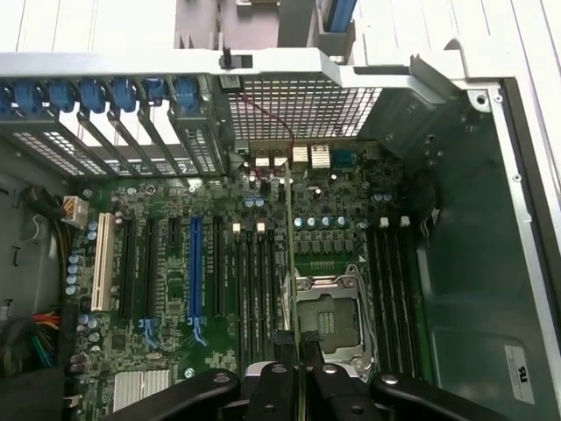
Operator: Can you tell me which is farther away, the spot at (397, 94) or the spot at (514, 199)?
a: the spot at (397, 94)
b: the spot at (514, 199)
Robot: a
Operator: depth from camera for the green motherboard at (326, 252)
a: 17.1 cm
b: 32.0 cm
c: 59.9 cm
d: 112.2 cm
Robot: b
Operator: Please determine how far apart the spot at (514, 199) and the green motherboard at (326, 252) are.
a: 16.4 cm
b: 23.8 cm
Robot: a
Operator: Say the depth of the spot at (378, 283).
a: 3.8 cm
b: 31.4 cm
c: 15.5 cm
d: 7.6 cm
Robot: b
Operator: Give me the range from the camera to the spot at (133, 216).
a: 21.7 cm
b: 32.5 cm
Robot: b
